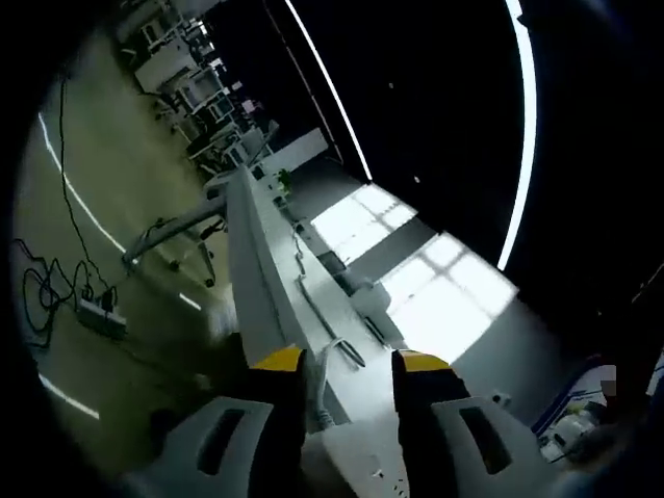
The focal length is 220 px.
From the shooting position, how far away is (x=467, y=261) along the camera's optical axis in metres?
2.731

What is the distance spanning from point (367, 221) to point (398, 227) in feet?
2.120

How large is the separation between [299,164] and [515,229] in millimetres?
5143

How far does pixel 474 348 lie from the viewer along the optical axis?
2.029 m

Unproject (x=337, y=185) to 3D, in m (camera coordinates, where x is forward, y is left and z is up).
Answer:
(5.250, -0.131, 1.571)

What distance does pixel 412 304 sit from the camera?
274.8cm

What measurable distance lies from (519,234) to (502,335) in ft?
4.285

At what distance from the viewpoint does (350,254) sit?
147.73 inches

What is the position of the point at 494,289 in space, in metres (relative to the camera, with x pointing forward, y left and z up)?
(2.307, -2.182, -0.552)

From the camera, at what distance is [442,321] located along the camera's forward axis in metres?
2.417

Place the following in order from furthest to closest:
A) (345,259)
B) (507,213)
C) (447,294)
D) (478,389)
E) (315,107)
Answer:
(315,107), (345,259), (447,294), (507,213), (478,389)

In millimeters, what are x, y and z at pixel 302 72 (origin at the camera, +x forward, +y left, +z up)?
(3651, 741, 3921)

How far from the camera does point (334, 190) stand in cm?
514.9

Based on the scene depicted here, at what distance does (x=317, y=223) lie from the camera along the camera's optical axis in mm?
4613

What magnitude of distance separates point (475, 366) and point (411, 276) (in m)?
1.587

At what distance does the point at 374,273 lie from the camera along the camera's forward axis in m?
3.240

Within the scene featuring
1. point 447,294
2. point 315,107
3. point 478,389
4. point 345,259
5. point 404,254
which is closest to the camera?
point 478,389

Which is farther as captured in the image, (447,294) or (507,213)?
(447,294)

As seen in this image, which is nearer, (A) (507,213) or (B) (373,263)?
(A) (507,213)

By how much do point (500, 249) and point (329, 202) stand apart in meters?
3.655

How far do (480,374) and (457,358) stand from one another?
15.21 inches

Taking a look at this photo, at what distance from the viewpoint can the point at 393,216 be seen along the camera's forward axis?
3895mm

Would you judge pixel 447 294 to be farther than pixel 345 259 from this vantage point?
No
